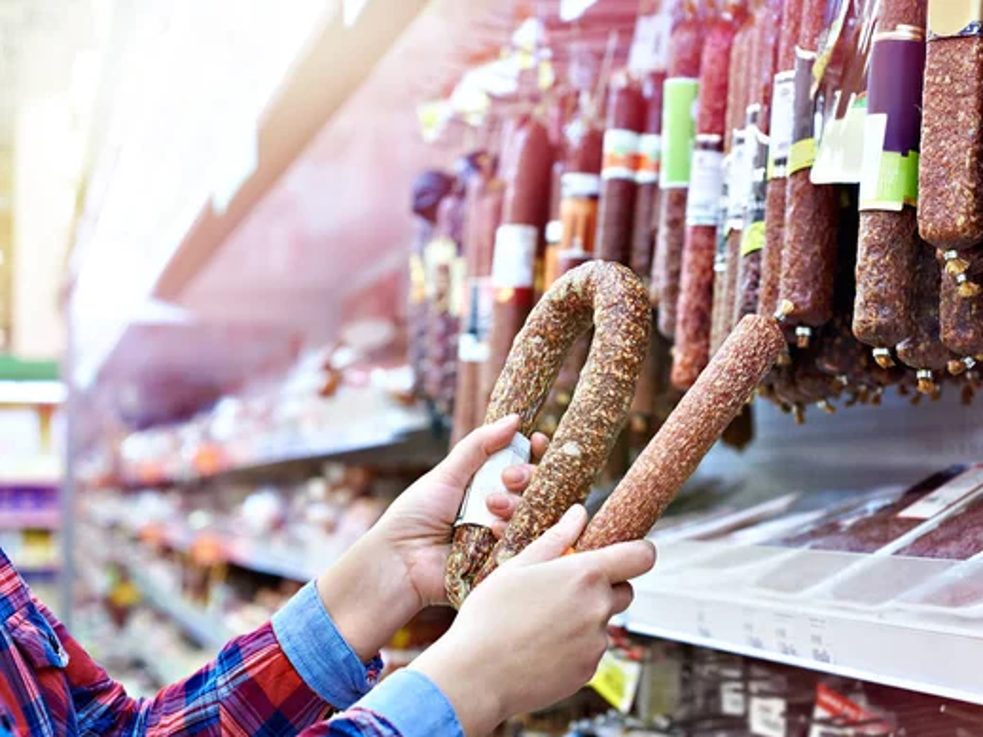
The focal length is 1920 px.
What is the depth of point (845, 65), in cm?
130.5
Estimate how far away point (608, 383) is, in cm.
119.6
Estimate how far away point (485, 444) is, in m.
1.269
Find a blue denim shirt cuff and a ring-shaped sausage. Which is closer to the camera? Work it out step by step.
Blue denim shirt cuff: pixel (322, 650), depth ≈ 137.3 cm
Ring-shaped sausage: pixel (578, 421), depth ≈ 119.4 cm
Compare the depths: 119.4 < 137.3
Answer: ring-shaped sausage
